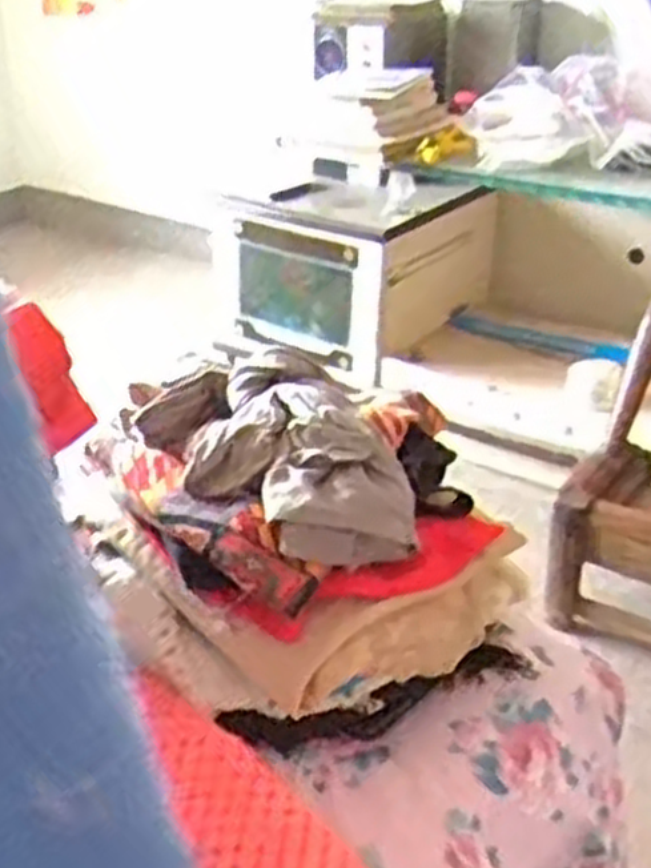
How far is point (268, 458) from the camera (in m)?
0.63
